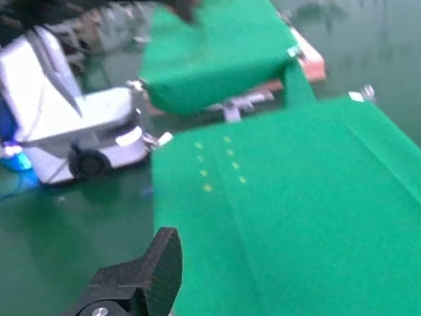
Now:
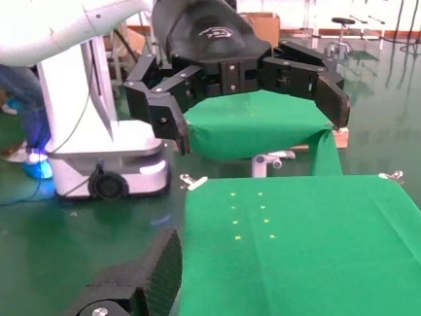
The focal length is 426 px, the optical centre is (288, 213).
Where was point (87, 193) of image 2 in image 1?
[69, 175]
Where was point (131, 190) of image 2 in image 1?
[113, 163]
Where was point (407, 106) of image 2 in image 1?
[385, 21]
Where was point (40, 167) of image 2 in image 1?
[18, 159]
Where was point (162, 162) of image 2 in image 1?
[138, 129]
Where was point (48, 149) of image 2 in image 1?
[18, 139]
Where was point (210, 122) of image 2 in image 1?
[169, 77]
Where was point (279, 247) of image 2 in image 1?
[251, 190]
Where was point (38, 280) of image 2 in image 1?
[39, 270]
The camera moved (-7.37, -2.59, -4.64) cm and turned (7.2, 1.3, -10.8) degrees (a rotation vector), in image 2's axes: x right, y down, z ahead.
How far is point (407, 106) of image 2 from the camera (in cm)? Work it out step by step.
Same point in image 1: (385, 21)
Lens distortion: small
Corrected for the turn = (385, 21) rotated by (-7.2, -1.3, 10.8) degrees = (399, 102)
Shift in x = 399 − 407 = -8 px, too small to triangulate
Depth ≈ 327.0 cm
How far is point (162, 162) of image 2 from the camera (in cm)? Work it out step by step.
Same point in image 1: (138, 129)
Lens distortion: small
Corrected for the turn = (138, 129) rotated by (-7.2, -1.3, 10.8) degrees = (144, 156)
Shift in x = 144 − 162 = -18 px
Pixels from centre = 144 − 288 = -144 px
Depth = (focal length × move right − pixels from centre × move ahead) ÷ shift = (426 × (-7.37) − (-144) × (-4.64)) ÷ (-18) = (-3139.62 − 668.16) ÷ (-18) = -3807.78 ÷ (-18) = 211.5 cm
